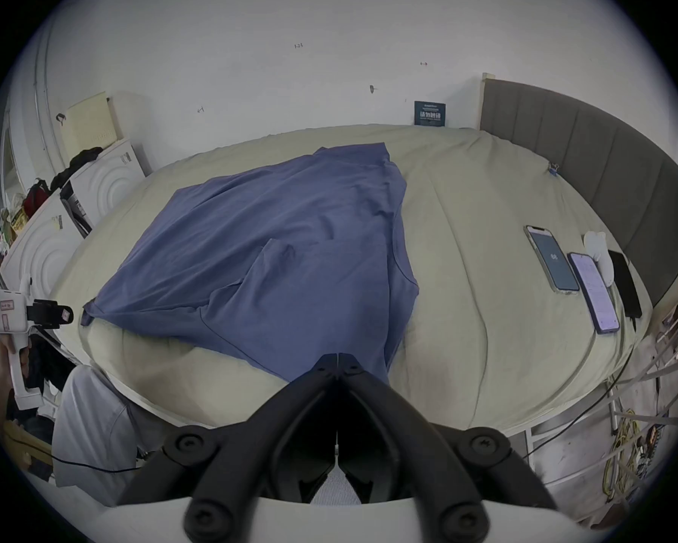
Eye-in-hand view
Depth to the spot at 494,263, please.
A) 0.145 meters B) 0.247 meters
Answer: B)
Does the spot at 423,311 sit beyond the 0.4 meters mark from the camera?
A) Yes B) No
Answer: B)
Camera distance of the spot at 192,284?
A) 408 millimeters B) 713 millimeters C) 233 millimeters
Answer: C)
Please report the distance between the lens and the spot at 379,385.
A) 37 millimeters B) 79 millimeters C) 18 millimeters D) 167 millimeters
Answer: B)
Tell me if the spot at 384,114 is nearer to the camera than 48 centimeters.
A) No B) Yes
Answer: A)
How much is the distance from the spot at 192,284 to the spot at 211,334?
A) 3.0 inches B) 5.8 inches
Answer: A)
